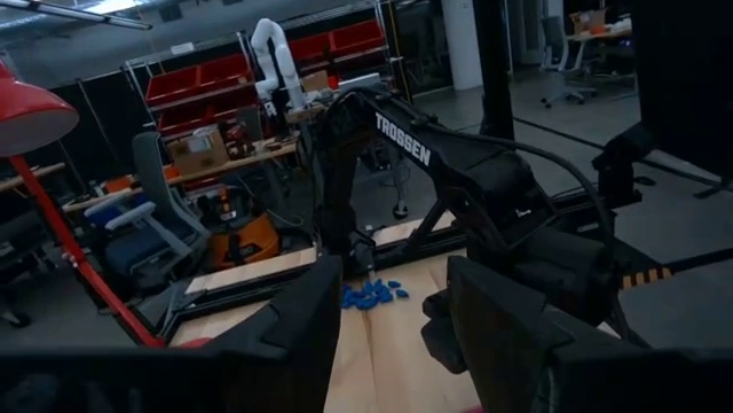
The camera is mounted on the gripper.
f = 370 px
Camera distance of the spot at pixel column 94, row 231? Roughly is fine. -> 248 cm
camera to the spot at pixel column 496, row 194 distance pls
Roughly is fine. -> 32 cm
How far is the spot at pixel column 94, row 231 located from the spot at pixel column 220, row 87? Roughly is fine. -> 209 cm
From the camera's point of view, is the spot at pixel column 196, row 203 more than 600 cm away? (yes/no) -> no
